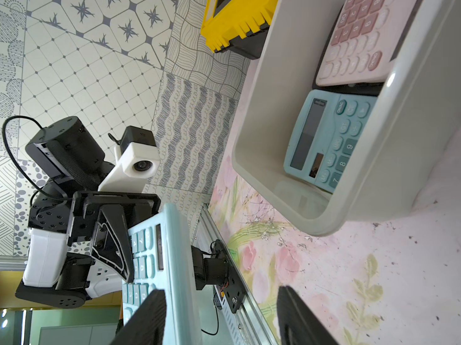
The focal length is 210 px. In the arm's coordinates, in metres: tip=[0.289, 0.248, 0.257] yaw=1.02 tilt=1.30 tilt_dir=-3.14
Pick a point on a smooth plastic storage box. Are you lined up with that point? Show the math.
Smooth plastic storage box: pixel (449, 64)
Spot straight below the gripper: (454, 302)
Error right in the image ≈ 0.088 m (measured in the arm's xy plane; from this camera angle, the point appears left of the landing spot)
Error up in the image ≈ 0.154 m
Image right, in the arm's axes = (cos(yaw), sin(yaw)) = (cos(1.02), sin(1.02)) = (0.523, 0.852)
Image up, in the arm's axes = (-sin(yaw), cos(yaw)) = (-0.852, 0.523)
Move = error right × image right + error up × image up = 0.088 × (0.523, 0.852) + 0.154 × (-0.852, 0.523) = (-0.085, 0.156) m
Target = tip + move = (0.289, 0.248) + (-0.085, 0.156) = (0.204, 0.404) m
Length of the move = √((-0.085)² + 0.156²) = 0.178 m
Lined up (within 0.02 m)? 0.178 ≥ 0.02, so no
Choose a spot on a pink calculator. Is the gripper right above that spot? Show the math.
Pink calculator: pixel (374, 21)
Spot straight below the gripper: (454, 302)
Error right in the image ≈ 0.064 m (measured in the arm's xy plane; from this camera angle, the point appears left of the landing spot)
Error up in the image ≈ 0.257 m
Image right, in the arm's axes = (cos(yaw), sin(yaw)) = (cos(1.02), sin(1.02)) = (0.523, 0.852)
Image up, in the arm's axes = (-sin(yaw), cos(yaw)) = (-0.852, 0.523)
Move = error right × image right + error up × image up = 0.064 × (0.523, 0.852) + 0.257 × (-0.852, 0.523) = (-0.185, 0.189) m
Target = tip + move = (0.289, 0.248) + (-0.185, 0.189) = (0.104, 0.437) m
Length of the move = √((-0.185)² + 0.189²) = 0.264 m
Lined up (within 0.02 m)? 0.264 ≥ 0.02, so no
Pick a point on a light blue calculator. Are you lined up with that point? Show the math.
Light blue calculator: pixel (335, 114)
Spot straight below the gripper: (454, 302)
Error right in the image ≈ -0.018 m
Error up in the image ≈ 0.209 m
Image right, in the arm's axes = (cos(yaw), sin(yaw)) = (cos(1.02), sin(1.02)) = (0.523, 0.852)
Image up, in the arm's axes = (-sin(yaw), cos(yaw)) = (-0.852, 0.523)
Move = error right × image right + error up × image up = -0.018 × (0.523, 0.852) + 0.209 × (-0.852, 0.523) = (-0.187, 0.094) m
Target = tip + move = (0.289, 0.248) + (-0.187, 0.094) = (0.102, 0.342) m
Length of the move = √((-0.187)² + 0.094²) = 0.209 m
Lined up (within 0.02 m)? 0.209 ≥ 0.02, so no
